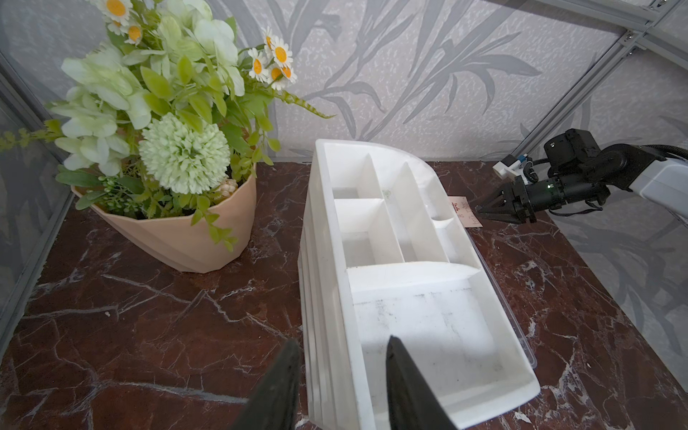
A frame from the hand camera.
<question>Should the robot shift its gripper right or left to close the space between the gripper and the potted plant?</question>
<answer>Left</answer>
<question>camera-relative depth of the flower pot at pixel column 177, row 242 versus the potted plant: closer or farther?</question>
<answer>Farther</answer>
<question>To get to the potted plant, what vertical direction in the photo does the flower pot at pixel column 177, row 242 need to move in?</question>
<answer>Up</answer>
<question>To come in line with the gripper, should the flower pot at pixel column 177, row 242 be moved right or left in this photo?</question>
<answer>Right</answer>
